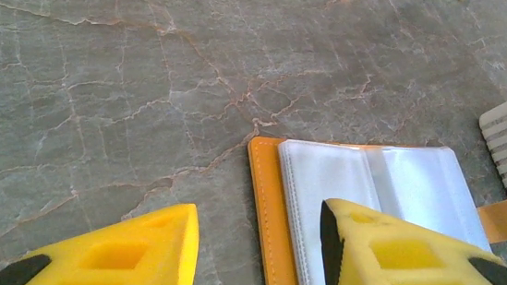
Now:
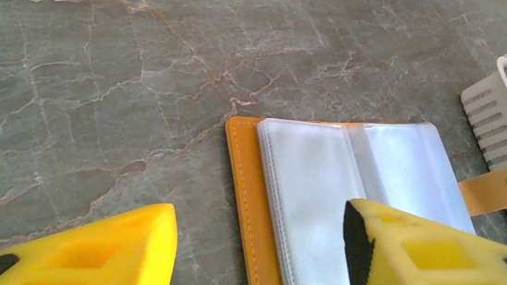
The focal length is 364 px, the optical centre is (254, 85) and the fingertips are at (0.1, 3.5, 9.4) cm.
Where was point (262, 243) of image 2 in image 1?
[282, 261]
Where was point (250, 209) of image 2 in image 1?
[271, 228]
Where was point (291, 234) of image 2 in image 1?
[310, 254]
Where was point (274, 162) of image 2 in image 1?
[294, 183]
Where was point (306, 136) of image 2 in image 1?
[325, 157]
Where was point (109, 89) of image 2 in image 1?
[139, 107]
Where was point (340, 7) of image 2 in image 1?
[358, 31]
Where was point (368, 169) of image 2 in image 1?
[386, 191]
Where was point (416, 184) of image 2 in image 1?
[433, 208]
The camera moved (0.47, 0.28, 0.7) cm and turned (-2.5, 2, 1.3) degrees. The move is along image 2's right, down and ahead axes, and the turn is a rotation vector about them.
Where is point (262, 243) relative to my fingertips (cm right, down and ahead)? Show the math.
Match in image 1: (282, 261)
Lens distortion: small
Corrected for the turn = (282, 261) rotated by (2.5, -2, -1.3) degrees = (273, 241)
Disparity in x = 273 - 262 = 11 px
Pixels from centre = 273 - 254 = 19 px
Depth = (focal length * move right - pixels from centre * move ahead) / disparity = (364 * 0.47 - 19 * 0.7) / 11 = (171.08 - 13.3) / 11 = 157.78 / 11 = 14.3 cm
Right of the camera = (x - centre x) * depth / focal length = (262 - 254) * 14.3 / 364 = 0.3 cm
Down from the camera = (y - centre y) * depth / focal length = (243 - 85) * 14.3 / 364 = 6.2 cm
From the fingertips = (right, down, depth) - fingertips = (0.3, 6.2, 14.3) - (0.1, 3.5, 9.4) = (0.2, 2.7, 4.9) cm
If I closed now, would that point be between the fingertips? no
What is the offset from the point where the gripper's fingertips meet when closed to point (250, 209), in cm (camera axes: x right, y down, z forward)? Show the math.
Match in image 1: (271, 228)
Lens distortion: small
Corrected for the turn = (271, 228) rotated by (2.5, -2, -1.3) degrees = (261, 210)
Disparity in x = 261 - 250 = 11 px
Pixels from centre = 261 - 254 = 7 px
Depth = (focal length * move right - pixels from centre * move ahead) / disparity = (364 * 0.47 - 7 * 0.7) / 11 = (171.08 - 4.9) / 11 = 166.18 / 11 = 15.1 cm
Right of the camera = (x - centre x) * depth / focal length = (250 - 254) * 15.1 / 364 = -0.2 cm
Down from the camera = (y - centre y) * depth / focal length = (209 - 85) * 15.1 / 364 = 5.1 cm
From the fingertips = (right, down, depth) - fingertips = (-0.2, 5.1, 15.1) - (0.1, 3.5, 9.4) = (-0.3, 1.6, 5.7) cm
If I closed now, would that point be between the fingertips? no
